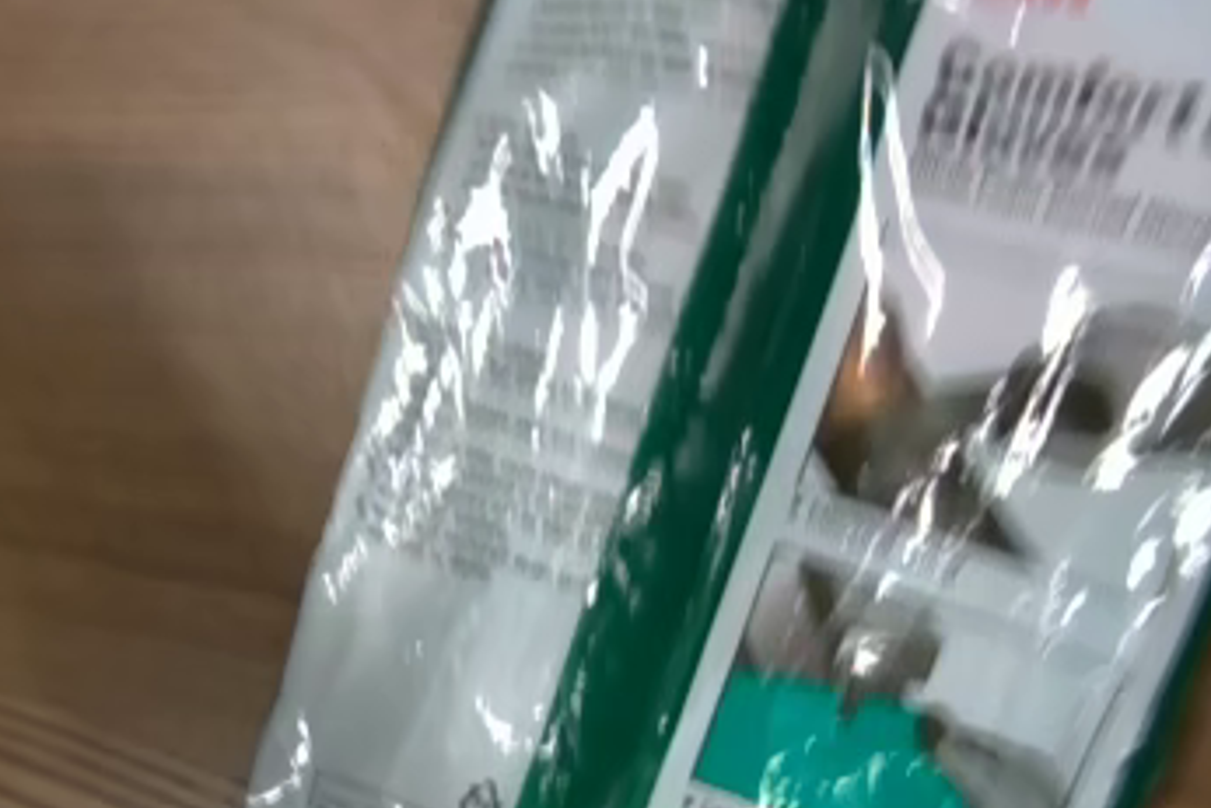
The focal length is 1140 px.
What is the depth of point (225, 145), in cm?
22.8
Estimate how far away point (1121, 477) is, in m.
0.16
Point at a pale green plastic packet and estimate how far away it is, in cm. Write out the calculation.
Pixel: (918, 190)
Endpoints: (372, 392), (1199, 653)
Size in the image = sqrt((1199 - 372)**2 + (653 - 392)**2) = 867 px
Physical size ~ 14.0 cm
Depth = focal length * physical size / size in the image = 1140 * 14.0 / 867 = 18.4 cm
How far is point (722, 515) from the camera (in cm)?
18.3
